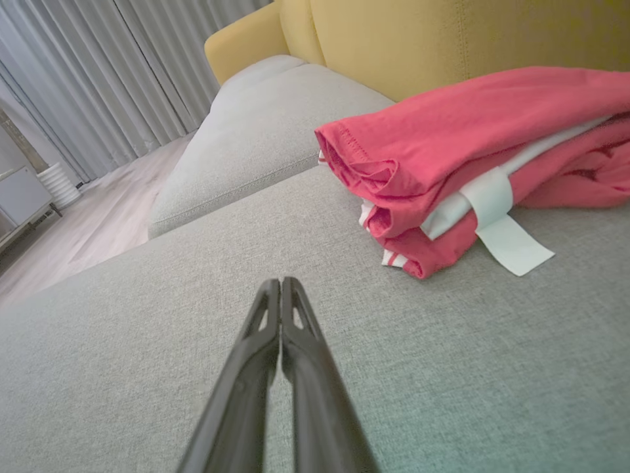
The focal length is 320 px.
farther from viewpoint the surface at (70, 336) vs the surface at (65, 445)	the surface at (70, 336)
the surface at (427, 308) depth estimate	177 mm
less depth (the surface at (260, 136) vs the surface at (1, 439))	the surface at (1, 439)
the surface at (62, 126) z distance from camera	3159 mm
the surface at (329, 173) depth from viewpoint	370 mm
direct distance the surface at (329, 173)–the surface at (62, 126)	4005 mm
